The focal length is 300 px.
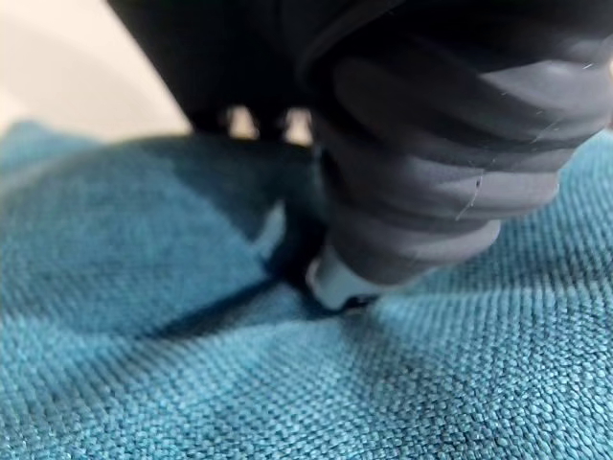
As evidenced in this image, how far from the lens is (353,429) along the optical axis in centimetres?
6.0

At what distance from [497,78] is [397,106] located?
0.019 m

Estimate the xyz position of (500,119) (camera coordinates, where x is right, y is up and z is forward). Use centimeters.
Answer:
(4.1, 2.8, 6.6)

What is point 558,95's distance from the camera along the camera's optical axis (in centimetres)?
6.5

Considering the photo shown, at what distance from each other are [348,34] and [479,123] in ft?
0.109

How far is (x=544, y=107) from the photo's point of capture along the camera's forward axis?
65 mm

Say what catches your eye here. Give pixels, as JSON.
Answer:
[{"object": "teal weave", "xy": [287, 382]}]

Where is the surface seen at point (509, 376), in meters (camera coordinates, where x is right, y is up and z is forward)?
(0.041, -0.027, 0.063)

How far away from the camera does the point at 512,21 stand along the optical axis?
5.2cm

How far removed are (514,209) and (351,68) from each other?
4.8cm

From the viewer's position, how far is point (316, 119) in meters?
0.073

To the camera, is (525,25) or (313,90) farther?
(313,90)

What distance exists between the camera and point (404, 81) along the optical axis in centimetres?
6.3

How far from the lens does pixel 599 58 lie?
0.063 m

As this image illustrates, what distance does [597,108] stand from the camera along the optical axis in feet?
0.241

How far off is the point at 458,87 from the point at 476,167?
1.7cm
